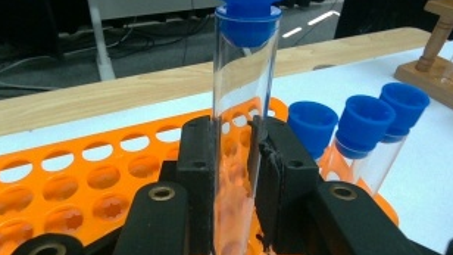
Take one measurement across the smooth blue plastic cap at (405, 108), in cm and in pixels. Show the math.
Real size ≈ 1.9 cm
Opposite edges: (401, 82), (410, 130)
Apparent size = √((410 - 401)² + (130 - 82)²) = 49 px
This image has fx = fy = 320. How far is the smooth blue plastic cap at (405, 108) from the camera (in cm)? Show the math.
Depth = focal length · real size / apparent size = 320 · 1.9 / 49 = 12.4 cm
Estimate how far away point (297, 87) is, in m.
0.341
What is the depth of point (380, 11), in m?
1.202
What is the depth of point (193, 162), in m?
0.076
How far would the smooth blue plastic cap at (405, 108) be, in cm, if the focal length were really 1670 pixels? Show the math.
Depth = focal length · real size / apparent size = 1670 · 1.9 / 49 = 64.8 cm
